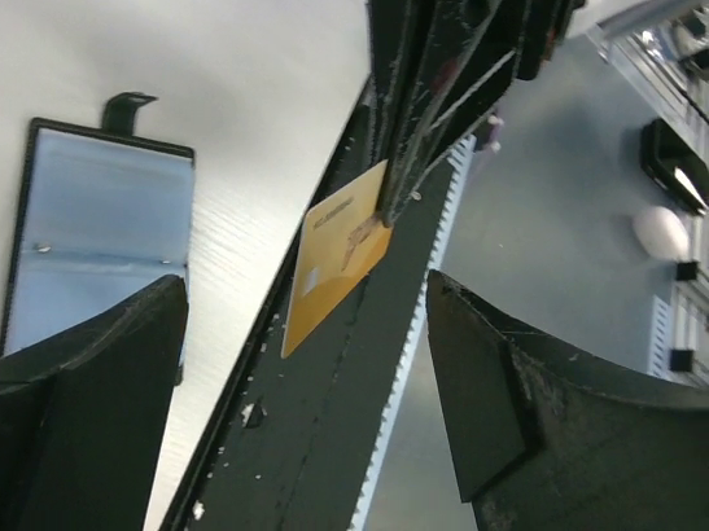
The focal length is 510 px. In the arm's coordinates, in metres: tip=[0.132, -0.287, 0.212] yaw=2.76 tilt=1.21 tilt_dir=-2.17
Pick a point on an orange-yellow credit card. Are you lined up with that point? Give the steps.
Orange-yellow credit card: pixel (344, 240)
Going straight down, the gripper lands at: (300, 286)
Offset right in the picture ≈ 0.019 m
Offset up in the picture ≈ 0.017 m
Picture right, in the arm's axes = (cos(yaw), sin(yaw)) = (cos(2.76), sin(2.76)) = (-0.928, 0.372)
Picture up, in the arm's axes = (-sin(yaw), cos(yaw)) = (-0.372, -0.928)
Move = offset right × picture right + offset up × picture up = 0.019 × (-0.928, 0.372) + 0.017 × (-0.372, -0.928) = (-0.024, -0.009) m
Target = tip + move = (0.132, -0.287) + (-0.024, -0.009) = (0.108, -0.296) m
Distance to move = √((-0.024)² + (-0.009)²) = 0.026 m
Lined up (within 0.02 m)? 0.026 ≥ 0.02, so no
